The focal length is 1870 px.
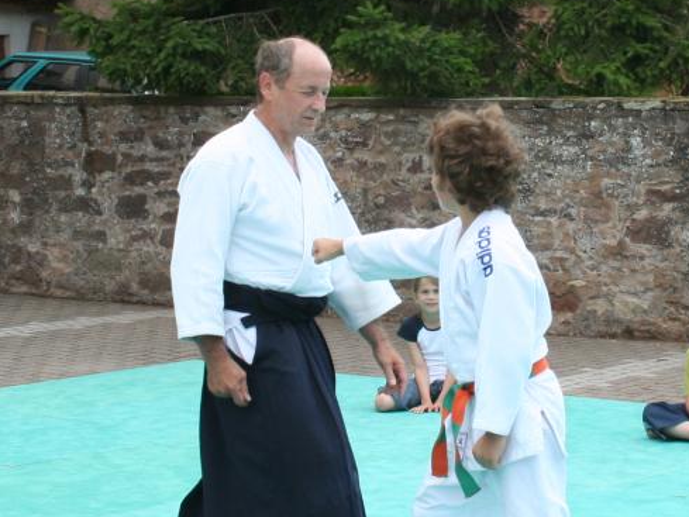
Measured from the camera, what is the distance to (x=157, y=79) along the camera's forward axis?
14.0 m

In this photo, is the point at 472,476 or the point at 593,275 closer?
the point at 472,476

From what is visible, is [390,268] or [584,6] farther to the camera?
[584,6]

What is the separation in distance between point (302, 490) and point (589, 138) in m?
7.09

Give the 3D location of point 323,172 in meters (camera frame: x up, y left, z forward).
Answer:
(0.27, 0.07, 5.85)

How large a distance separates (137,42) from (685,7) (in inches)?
166

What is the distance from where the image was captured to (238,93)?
1396 centimetres

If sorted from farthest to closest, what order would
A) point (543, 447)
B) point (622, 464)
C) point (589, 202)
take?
point (589, 202)
point (622, 464)
point (543, 447)

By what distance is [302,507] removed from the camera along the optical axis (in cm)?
554

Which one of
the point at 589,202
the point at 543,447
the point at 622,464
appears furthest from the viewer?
the point at 589,202

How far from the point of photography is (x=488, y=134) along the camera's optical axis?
16.7ft

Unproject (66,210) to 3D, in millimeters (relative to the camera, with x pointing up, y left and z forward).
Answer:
(381, 2167, 14793)

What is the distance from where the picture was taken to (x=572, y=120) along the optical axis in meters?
12.3

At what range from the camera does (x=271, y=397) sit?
5.58 m

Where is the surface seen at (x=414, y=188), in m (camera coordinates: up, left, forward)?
(0.49, -0.49, 13.09)

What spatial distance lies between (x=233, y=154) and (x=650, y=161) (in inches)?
276

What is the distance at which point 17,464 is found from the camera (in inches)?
339

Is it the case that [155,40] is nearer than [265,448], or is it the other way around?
[265,448]

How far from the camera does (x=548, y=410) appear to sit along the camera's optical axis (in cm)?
514

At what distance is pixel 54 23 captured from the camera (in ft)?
89.1

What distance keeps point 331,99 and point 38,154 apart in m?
2.58

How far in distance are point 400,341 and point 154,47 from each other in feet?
9.72

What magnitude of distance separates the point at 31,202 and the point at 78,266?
2.25 feet
